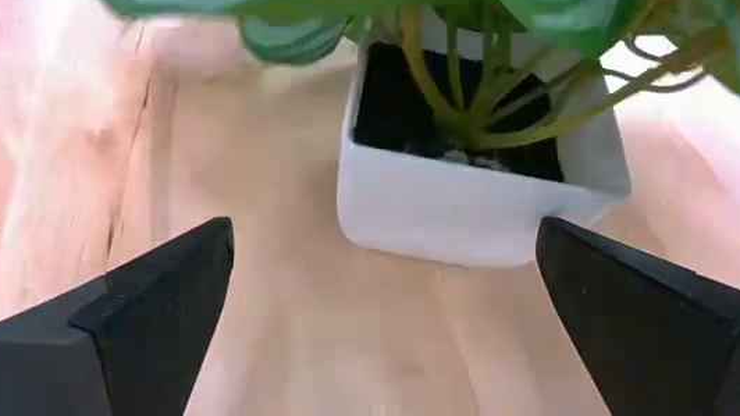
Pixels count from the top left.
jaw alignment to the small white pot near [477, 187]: 2.2 cm to the right and 0.8 cm up
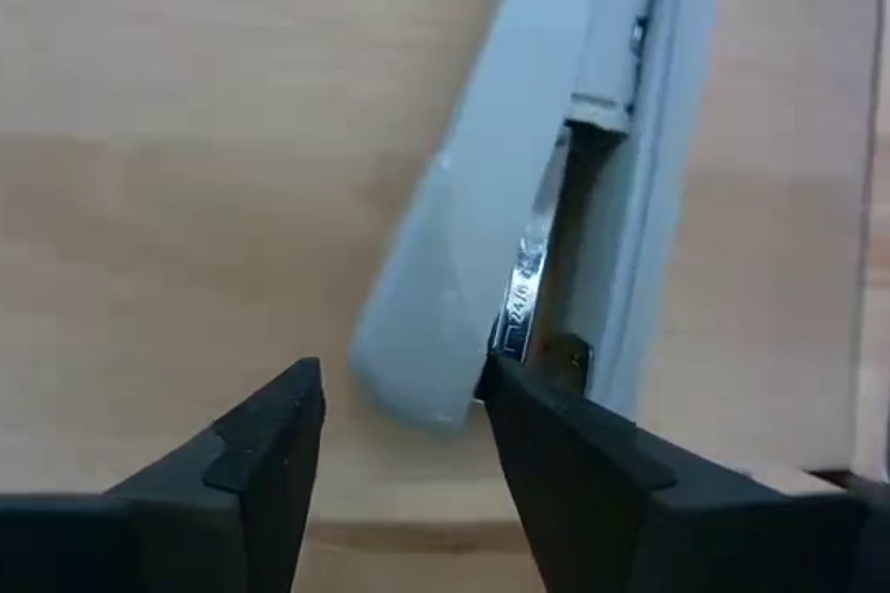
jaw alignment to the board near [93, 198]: 14.8 cm to the left and 0.7 cm up
